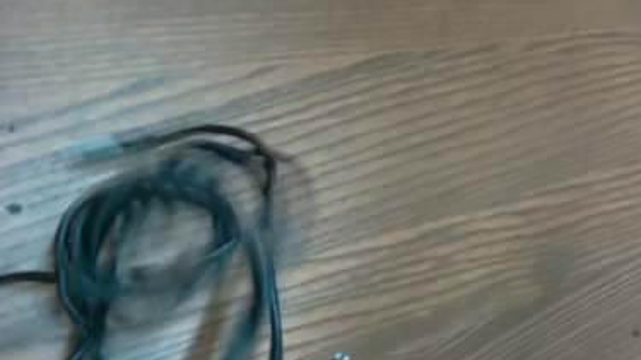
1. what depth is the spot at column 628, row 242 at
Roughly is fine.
Roughly 44 cm.
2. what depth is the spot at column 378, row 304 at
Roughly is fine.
Roughly 33 cm.
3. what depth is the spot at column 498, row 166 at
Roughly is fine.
Roughly 40 cm.
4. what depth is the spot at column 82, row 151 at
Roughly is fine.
Roughly 28 cm.
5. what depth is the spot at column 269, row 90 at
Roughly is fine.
Roughly 34 cm.
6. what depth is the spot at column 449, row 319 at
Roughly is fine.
Roughly 35 cm.
